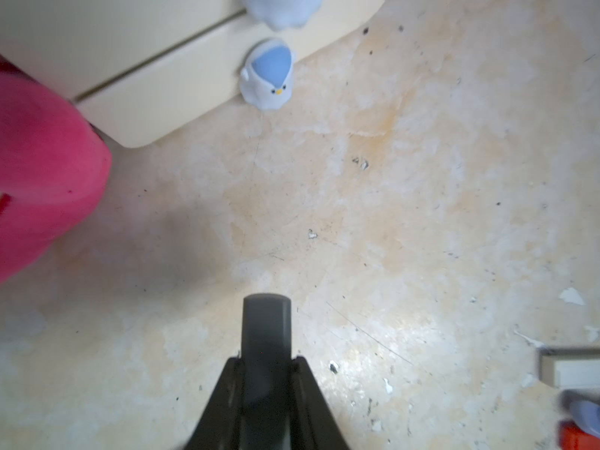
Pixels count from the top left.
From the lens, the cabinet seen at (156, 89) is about 10.3 cm away.
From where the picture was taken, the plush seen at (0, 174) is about 6.8 cm away.
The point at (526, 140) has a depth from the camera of 19.6 cm.
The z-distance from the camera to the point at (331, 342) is 16.2 cm.
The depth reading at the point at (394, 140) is 17.4 cm.
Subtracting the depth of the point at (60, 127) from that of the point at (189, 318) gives 6.9 cm.
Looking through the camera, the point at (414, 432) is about 17.2 cm away.
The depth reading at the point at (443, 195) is 18.1 cm.
